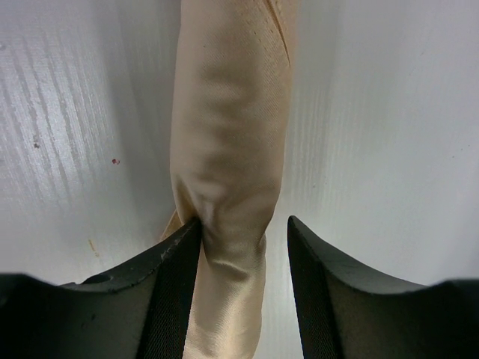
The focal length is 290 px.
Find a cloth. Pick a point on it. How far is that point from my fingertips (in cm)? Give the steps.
Where the fingertips would meet: pixel (240, 217), depth ≈ 14.9 cm
Cloth: pixel (235, 56), depth ≈ 10.7 cm
Forward = object depth - fingertip depth = 10.7 - 14.9 = -4.2 cm
Right of the fingertips ≈ -0.1 cm
Down from the fingertips ≈ -6.4 cm
Total distance = √(forward² + right² + down²) = √((-4.2)² + (-0.1)² + (-6.4)²) = 7.7 cm
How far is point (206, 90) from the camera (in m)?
0.111
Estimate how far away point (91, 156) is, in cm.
12.1
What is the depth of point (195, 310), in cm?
15.2
